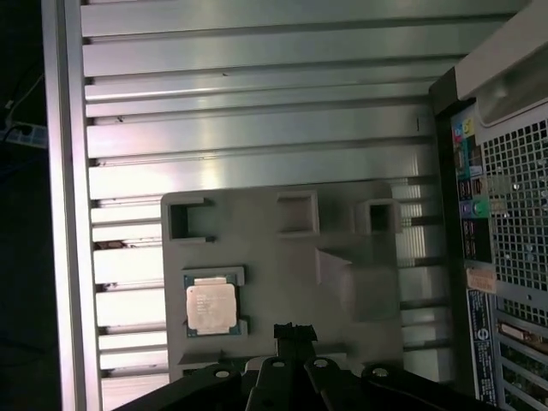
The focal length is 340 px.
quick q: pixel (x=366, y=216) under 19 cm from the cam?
no

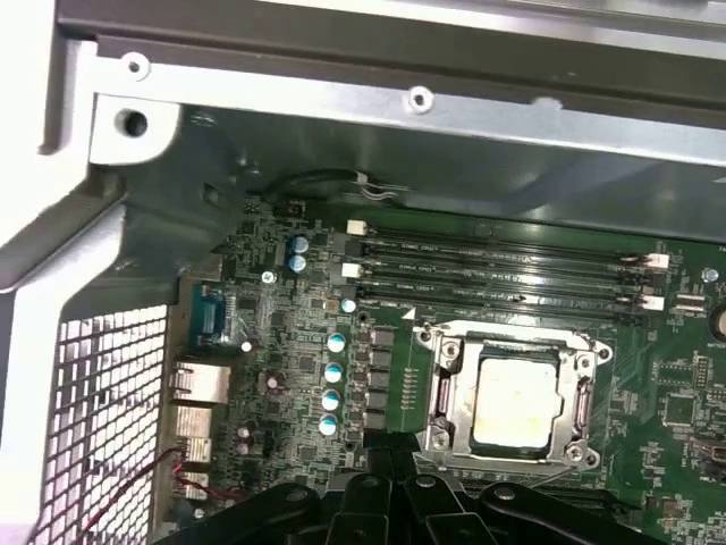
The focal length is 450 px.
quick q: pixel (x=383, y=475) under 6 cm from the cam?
no

